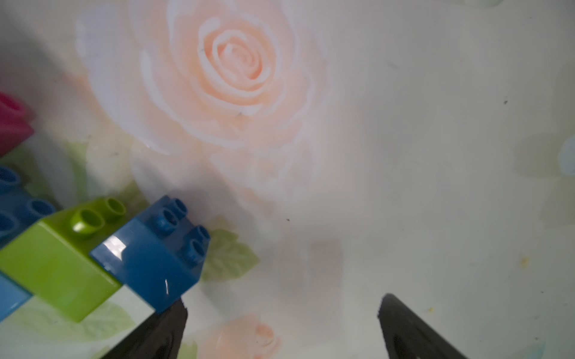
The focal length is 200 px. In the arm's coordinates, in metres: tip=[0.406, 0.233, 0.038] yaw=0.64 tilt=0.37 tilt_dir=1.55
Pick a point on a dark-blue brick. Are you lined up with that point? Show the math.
Dark-blue brick: at (149, 257)
Spot straight below the gripper: (272, 268)
Error right in the image ≈ -0.053 m
Error up in the image ≈ 0.029 m
Image right, in the arm's axes = (cos(yaw), sin(yaw)) = (cos(0.64), sin(0.64)) = (0.802, 0.597)
Image up, in the arm's axes = (-sin(yaw), cos(yaw)) = (-0.597, 0.802)
Move = error right × image right + error up × image up = -0.053 × (0.802, 0.597) + 0.029 × (-0.597, 0.802) = (-0.060, -0.008) m
Target = tip + move = (0.406, 0.233) + (-0.060, -0.008) = (0.346, 0.225) m
Distance to move = √((-0.060)² + (-0.008)²) = 0.061 m
Lined up (within 0.02 m)? 0.061 ≥ 0.02, so no
